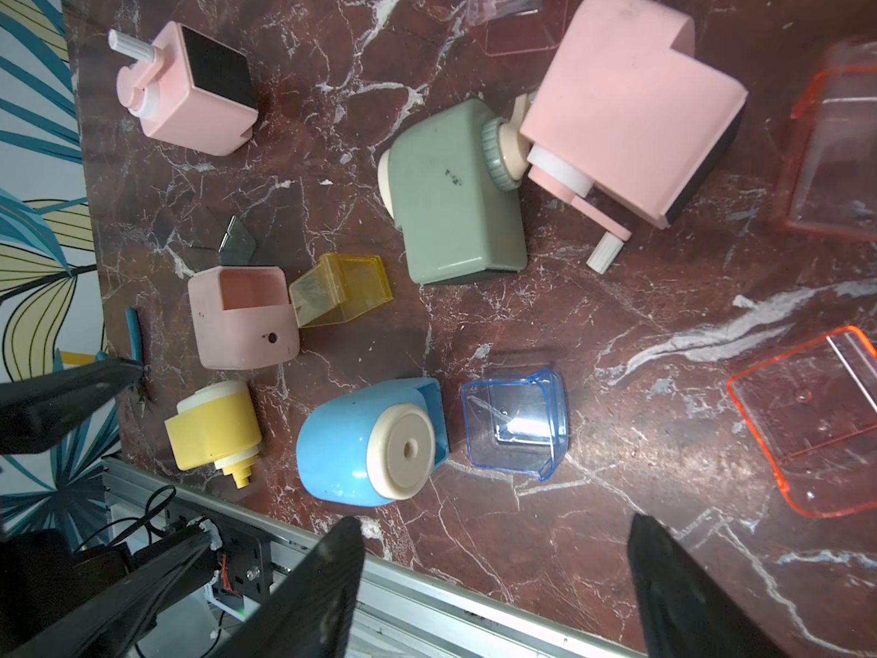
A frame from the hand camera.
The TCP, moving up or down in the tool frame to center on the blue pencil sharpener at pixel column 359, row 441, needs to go 2.1 inches down.
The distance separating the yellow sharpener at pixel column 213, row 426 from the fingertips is 14.1 inches.
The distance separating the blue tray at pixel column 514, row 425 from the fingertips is 6.0 inches.
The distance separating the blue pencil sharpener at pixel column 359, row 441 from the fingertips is 5.0 inches.
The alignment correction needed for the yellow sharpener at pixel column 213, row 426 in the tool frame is 10.2 inches left and 5.6 inches down.
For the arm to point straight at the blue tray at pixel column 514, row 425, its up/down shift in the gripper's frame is 3.1 inches down.
